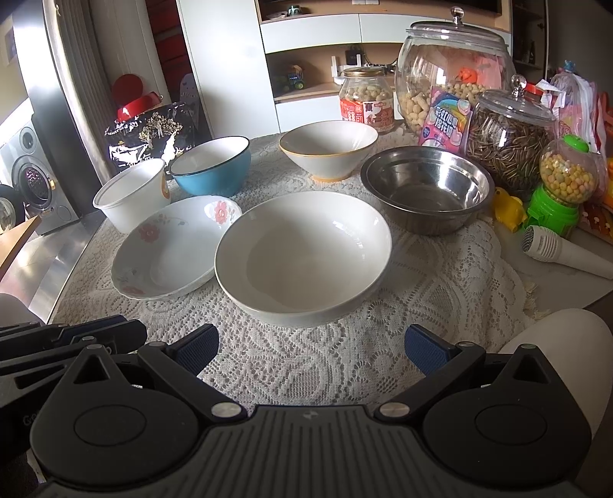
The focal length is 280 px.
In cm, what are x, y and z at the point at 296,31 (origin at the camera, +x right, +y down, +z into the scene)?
(-8.4, -131.1, 127.4)

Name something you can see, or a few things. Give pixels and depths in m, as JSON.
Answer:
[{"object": "white bowl", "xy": [303, 253], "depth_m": 0.317}, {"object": "floral plate", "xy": [169, 253], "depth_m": 0.362}]

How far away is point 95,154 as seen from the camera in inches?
45.38

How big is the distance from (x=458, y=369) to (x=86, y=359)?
0.109m

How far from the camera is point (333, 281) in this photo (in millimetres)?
292

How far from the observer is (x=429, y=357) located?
4.09 inches

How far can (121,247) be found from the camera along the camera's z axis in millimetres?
332

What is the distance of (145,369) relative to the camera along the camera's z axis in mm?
71

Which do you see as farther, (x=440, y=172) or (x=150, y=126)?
(x=150, y=126)

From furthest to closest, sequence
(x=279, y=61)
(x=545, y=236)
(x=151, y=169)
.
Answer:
(x=279, y=61), (x=151, y=169), (x=545, y=236)

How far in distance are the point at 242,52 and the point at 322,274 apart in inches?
64.85

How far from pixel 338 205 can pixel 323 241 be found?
4.3cm

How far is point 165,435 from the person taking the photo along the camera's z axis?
4.3 centimetres

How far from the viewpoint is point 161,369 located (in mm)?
68

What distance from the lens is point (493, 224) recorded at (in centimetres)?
32.3

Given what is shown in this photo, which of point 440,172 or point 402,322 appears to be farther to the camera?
point 440,172

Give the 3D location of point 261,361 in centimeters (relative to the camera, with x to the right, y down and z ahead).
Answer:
(-4.4, 9.2, 24.1)

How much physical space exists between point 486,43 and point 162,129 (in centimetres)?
65.1
